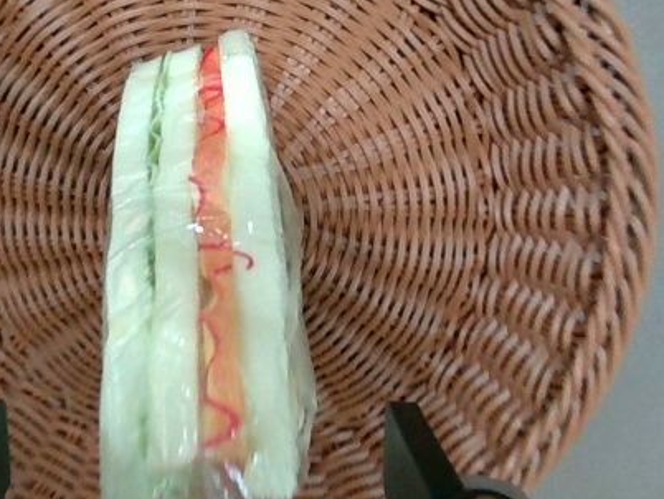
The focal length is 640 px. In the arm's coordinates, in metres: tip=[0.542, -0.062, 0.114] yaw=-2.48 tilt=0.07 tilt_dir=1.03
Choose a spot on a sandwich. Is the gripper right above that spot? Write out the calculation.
Sandwich: at (203, 299)
Where the gripper would land: (201, 412)
Offset right in the picture ~ 0.000 m
Offset up in the picture ~ 0.026 m
Picture right, in the arm's axes = (cos(yaw), sin(yaw)) = (cos(-2.48), sin(-2.48)) = (-0.789, -0.614)
Picture up, in the arm's axes = (-sin(yaw), cos(yaw)) = (0.614, -0.789)
Move = offset right * picture right + offset up * picture up = 0.000 * (-0.789, -0.614) + 0.026 * (0.614, -0.789) = (0.016, -0.021) m
New position = tip + move = (0.542, -0.062) + (0.016, -0.021) = (0.558, -0.083) m
Length of the move = sqrt(0.016**2 + (-0.021)**2) = 0.026 m
Lined up (within 0.02 m)? 0.026 >= 0.02, so no
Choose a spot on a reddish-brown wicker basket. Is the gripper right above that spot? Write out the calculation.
Reddish-brown wicker basket: at (493, 99)
Where the gripper would land: (201, 412)
Offset right in the picture ~ 0.096 m
Offset up in the picture ~ 0.075 m
Picture right, in the arm's axes = (cos(yaw), sin(yaw)) = (cos(-2.48), sin(-2.48)) = (-0.789, -0.614)
Picture up, in the arm's axes = (-sin(yaw), cos(yaw)) = (0.614, -0.789)
Move = offset right * picture right + offset up * picture up = 0.096 * (-0.789, -0.614) + 0.075 * (0.614, -0.789) = (-0.030, -0.118) m
New position = tip + move = (0.542, -0.062) + (-0.030, -0.118) = (0.512, -0.180) m
Length of the move = sqrt((-0.030)**2 + (-0.118)**2) = 0.122 m
Lined up (within 0.02 m)? 0.122 >= 0.02, so no
